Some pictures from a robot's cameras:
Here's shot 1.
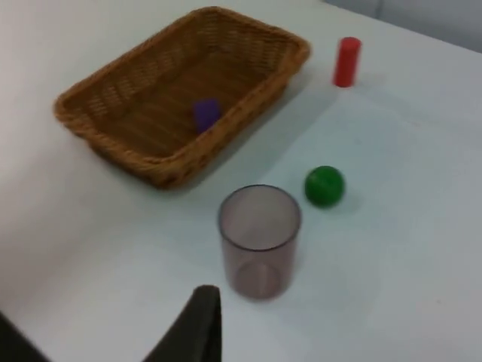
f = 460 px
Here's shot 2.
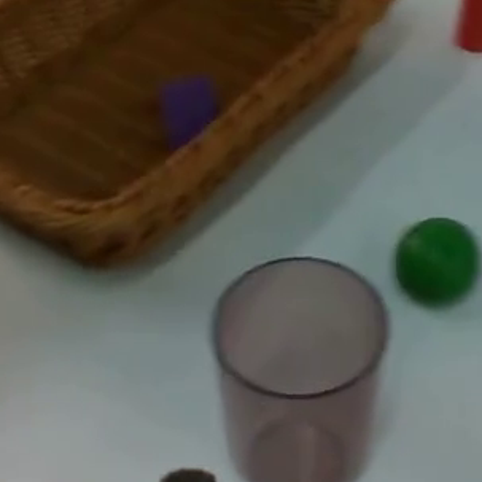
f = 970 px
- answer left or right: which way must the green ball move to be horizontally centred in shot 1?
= left
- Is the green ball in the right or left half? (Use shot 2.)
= right
